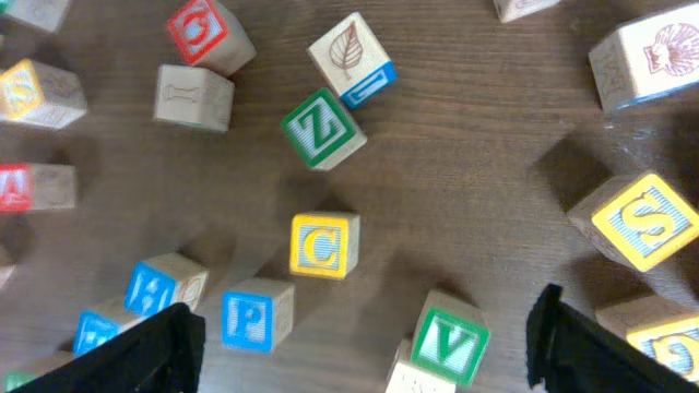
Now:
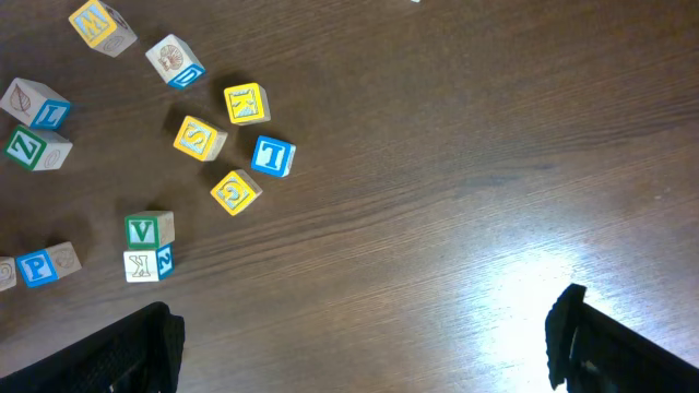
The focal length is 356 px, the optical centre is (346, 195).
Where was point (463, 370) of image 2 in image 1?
out of view
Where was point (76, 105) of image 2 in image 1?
[402, 81]
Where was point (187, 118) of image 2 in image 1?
[650, 177]
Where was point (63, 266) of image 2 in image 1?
[283, 327]
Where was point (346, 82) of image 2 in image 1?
out of view
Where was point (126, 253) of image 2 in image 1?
[400, 366]
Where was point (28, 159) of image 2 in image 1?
[315, 149]
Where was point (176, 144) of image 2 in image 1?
[600, 220]
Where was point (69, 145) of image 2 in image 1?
[363, 141]
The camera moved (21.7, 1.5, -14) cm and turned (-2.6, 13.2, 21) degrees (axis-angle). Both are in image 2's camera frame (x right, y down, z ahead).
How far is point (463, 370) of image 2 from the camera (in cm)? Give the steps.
In image 1: out of view, so can't triangulate
Depth by eye ≈ 37.4 cm
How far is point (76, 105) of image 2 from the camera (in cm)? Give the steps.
In image 1: (402, 81)
Lens distortion: small
With the camera's turn undone = (402, 81) rotated by (2.6, -13.2, -21) degrees = (273, 65)
Parallax in x = 273 - 76 = 197 px
Pixels from centre = 273 - 346 = -73 px
Depth = (focal length · move right - pixels from centre · move ahead) / parallax = (356 · 21.7 - (-73) · (-14)) / 197 = (7725.2 - 1022) / 197 = 6703.2 / 197 = 34.0 cm
